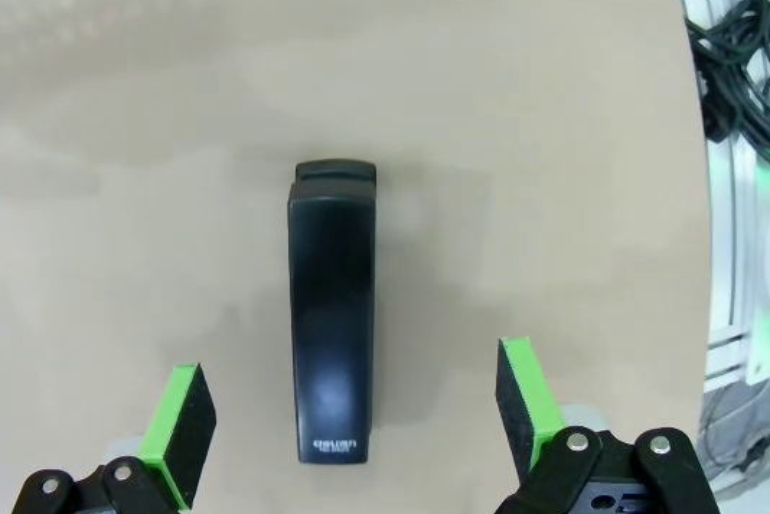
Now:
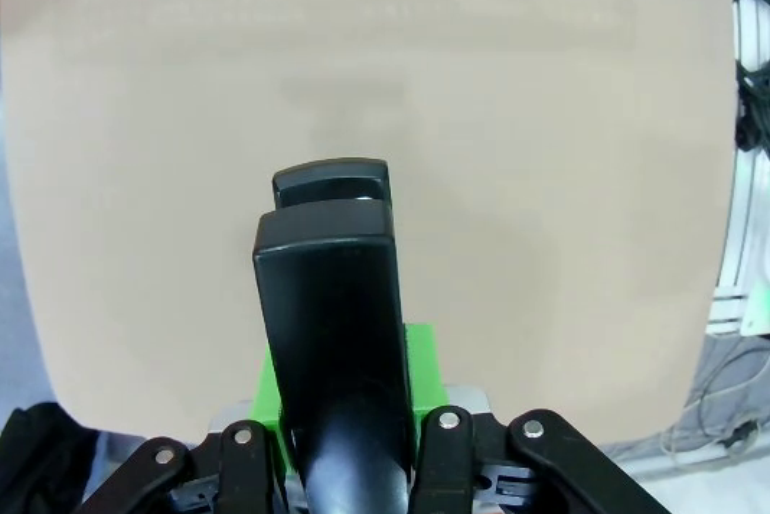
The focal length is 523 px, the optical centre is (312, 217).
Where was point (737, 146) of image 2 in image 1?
[706, 136]
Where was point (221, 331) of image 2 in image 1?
out of view
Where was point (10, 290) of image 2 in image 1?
out of view
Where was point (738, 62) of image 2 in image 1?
[687, 19]
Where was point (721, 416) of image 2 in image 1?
[731, 441]
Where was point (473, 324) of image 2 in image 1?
[305, 478]
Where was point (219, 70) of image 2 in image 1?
out of view
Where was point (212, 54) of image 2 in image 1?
out of view
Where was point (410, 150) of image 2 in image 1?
[146, 229]
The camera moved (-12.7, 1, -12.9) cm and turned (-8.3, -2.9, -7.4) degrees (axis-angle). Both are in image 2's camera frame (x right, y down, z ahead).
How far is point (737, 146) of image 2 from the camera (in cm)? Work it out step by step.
Match in image 1: (706, 136)
Lens distortion: too large to triangulate
Estimated depth ~ 42.5 cm
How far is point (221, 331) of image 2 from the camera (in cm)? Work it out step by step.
Match in image 1: out of view, so can't triangulate
Estimated depth ~ 40.6 cm
